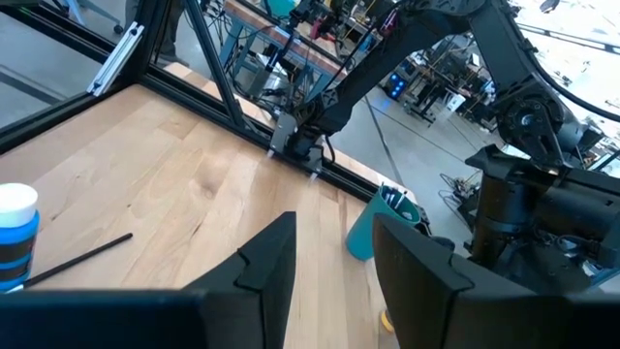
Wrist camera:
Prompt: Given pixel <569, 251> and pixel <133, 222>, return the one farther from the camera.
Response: Pixel <133, 222>.

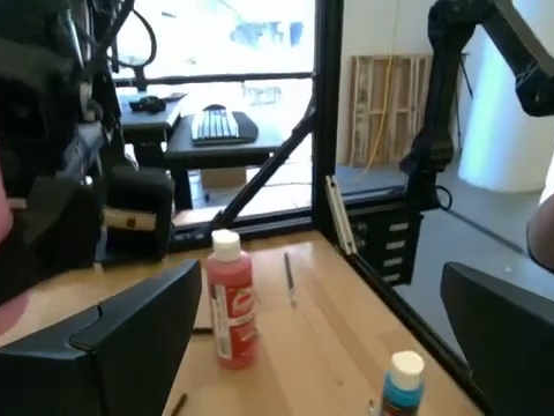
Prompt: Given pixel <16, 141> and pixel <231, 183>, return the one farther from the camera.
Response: Pixel <231, 183>.

